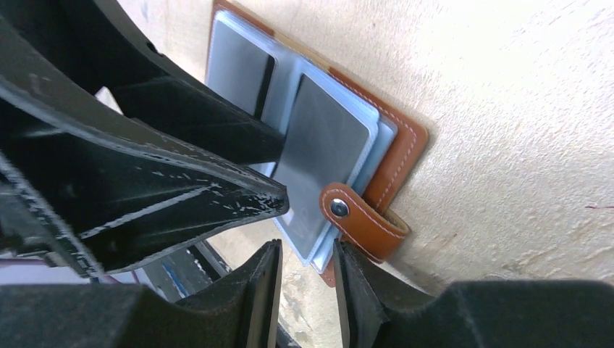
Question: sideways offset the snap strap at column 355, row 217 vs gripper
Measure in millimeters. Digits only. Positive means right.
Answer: 20

